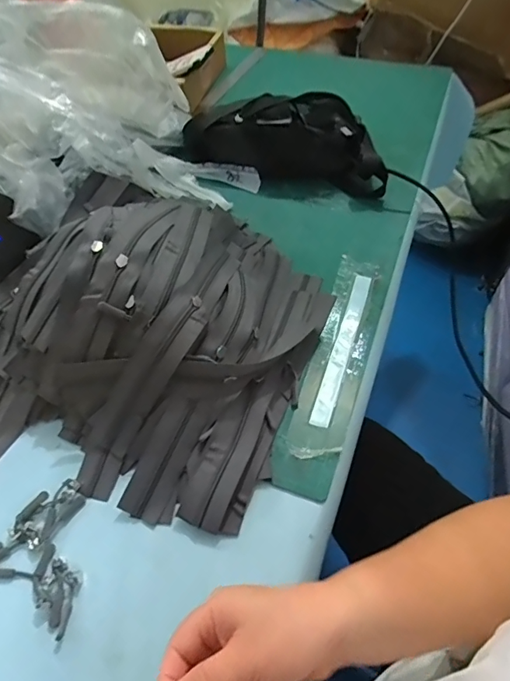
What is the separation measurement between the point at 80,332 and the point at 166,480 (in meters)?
0.158

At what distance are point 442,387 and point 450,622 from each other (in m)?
1.025

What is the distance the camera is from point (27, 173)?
547mm

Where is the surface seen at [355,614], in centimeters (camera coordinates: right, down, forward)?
(6.5, 17.7, 29.2)

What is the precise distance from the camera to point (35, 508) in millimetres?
403

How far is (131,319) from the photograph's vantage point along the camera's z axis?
0.426 meters

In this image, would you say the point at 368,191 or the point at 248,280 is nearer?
the point at 248,280

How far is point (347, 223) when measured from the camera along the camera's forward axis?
0.625 meters

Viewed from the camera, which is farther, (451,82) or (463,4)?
(463,4)

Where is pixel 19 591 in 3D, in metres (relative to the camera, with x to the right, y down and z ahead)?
(-0.192, 0.205, 0.368)

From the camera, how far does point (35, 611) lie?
1.180ft

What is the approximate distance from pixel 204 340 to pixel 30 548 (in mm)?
235

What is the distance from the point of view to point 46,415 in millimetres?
469

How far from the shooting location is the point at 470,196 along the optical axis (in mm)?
1390

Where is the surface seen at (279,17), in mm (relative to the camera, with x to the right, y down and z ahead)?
(86, -1123, 1573)

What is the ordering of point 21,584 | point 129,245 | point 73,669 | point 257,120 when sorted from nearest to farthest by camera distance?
point 73,669 → point 21,584 → point 129,245 → point 257,120

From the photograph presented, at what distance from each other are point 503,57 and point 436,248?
58.2 cm

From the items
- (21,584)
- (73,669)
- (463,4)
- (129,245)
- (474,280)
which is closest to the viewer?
(73,669)

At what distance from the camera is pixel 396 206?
2.109 ft

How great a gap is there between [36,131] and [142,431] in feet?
1.312

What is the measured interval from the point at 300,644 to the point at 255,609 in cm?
3.3

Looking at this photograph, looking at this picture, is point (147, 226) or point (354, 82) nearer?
point (147, 226)

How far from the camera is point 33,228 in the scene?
57.8 cm
